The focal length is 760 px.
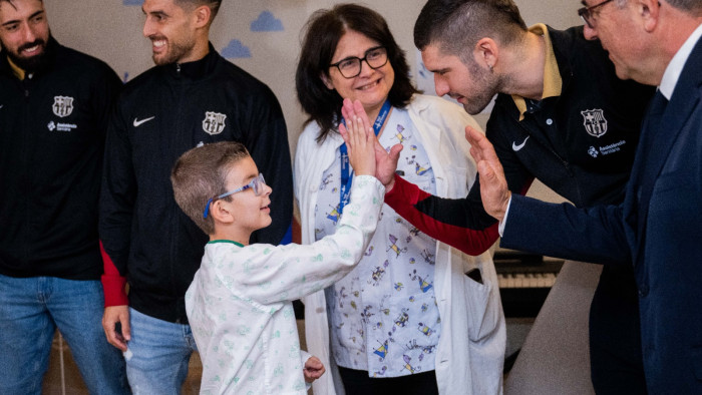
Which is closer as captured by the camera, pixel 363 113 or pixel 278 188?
pixel 363 113

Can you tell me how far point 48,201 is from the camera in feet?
9.31

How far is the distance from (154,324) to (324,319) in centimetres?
58

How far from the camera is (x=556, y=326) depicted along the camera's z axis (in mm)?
2781

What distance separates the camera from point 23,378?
9.55ft

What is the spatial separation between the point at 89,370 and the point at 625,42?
7.25ft

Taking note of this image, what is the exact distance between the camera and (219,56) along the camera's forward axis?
8.75ft

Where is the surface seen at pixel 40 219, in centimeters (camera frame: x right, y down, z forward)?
(-116, 8, 283)

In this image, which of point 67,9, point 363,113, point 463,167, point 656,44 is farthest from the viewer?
point 67,9

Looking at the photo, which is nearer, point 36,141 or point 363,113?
point 363,113

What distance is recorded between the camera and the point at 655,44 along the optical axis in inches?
61.2

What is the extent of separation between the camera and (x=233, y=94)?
8.40 feet

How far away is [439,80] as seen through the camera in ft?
7.40

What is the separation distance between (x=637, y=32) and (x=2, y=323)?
2.45 meters

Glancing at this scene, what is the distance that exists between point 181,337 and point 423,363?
0.82m

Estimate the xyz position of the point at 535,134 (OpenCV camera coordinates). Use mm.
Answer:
(524, -179, 2162)

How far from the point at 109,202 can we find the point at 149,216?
205 mm

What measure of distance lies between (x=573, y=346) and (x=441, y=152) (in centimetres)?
90

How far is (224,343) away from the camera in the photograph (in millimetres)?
1986

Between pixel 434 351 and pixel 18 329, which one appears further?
pixel 18 329

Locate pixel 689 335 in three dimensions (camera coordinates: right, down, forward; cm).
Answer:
(65, 26, 146)

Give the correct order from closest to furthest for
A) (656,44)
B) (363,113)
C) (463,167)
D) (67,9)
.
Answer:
(656,44) → (363,113) → (463,167) → (67,9)

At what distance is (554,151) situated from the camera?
2129 mm
